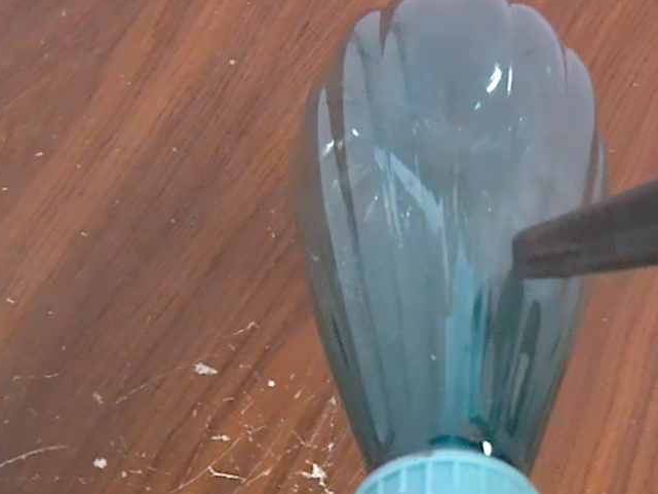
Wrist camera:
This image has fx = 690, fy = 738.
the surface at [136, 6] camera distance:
40.8 centimetres
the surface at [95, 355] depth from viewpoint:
32.0 centimetres
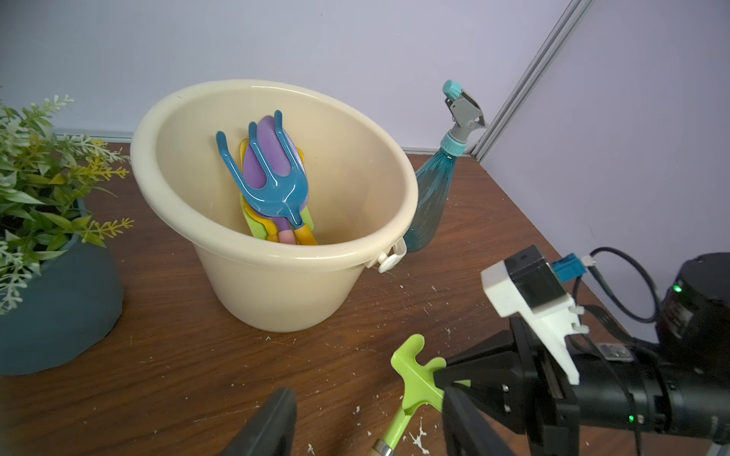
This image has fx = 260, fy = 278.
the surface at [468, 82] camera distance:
61.3 centimetres
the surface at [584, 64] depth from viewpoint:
56.5 centimetres
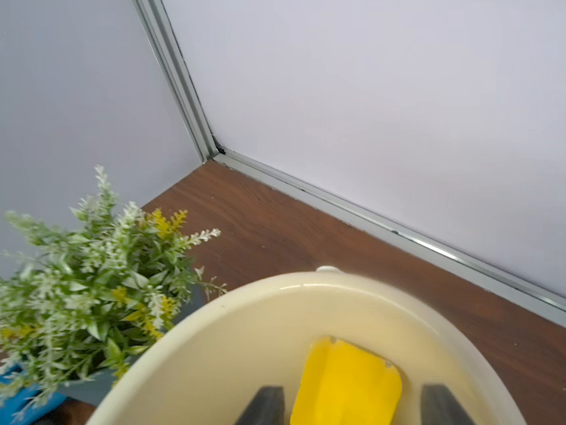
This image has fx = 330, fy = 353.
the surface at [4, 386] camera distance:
26.0 centimetres
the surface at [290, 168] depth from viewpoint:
56.1 centimetres
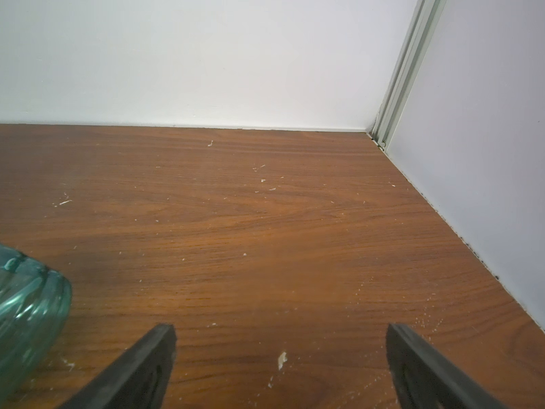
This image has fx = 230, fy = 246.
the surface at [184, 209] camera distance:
26.7 centimetres
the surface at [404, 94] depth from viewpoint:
41.7 centimetres
